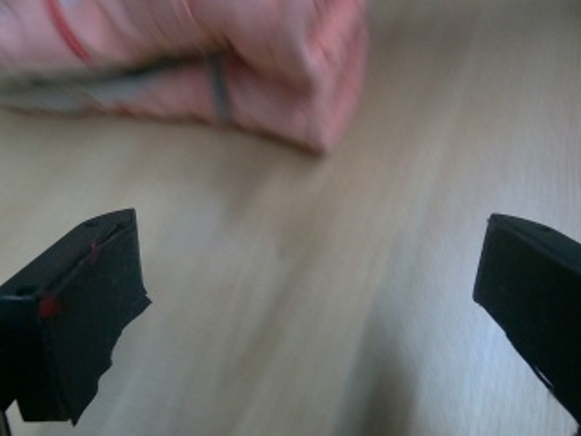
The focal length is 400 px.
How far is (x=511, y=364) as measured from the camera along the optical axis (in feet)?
0.433

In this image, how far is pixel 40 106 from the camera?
196mm

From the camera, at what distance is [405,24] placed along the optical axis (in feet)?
0.708

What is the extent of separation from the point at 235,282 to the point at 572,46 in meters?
0.202

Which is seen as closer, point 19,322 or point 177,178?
point 19,322

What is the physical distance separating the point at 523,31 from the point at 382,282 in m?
0.161

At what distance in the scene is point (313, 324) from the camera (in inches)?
5.52

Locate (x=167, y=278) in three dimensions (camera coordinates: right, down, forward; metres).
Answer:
(-0.048, 0.024, 0.151)

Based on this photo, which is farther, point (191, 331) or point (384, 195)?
point (384, 195)

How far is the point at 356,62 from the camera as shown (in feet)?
0.627

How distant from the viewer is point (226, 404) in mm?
128

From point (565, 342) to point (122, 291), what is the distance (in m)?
0.086

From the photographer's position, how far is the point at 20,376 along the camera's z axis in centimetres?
6.2

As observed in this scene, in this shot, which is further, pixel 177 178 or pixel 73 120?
pixel 73 120

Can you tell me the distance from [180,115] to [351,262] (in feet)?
0.351

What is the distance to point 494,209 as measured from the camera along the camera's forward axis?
0.160 meters

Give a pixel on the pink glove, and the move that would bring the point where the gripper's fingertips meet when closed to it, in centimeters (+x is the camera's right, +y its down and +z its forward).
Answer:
[187, 62], offset (-4.9, -7.5, 5.6)

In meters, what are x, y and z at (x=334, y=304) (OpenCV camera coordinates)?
(0.016, 0.031, 0.143)
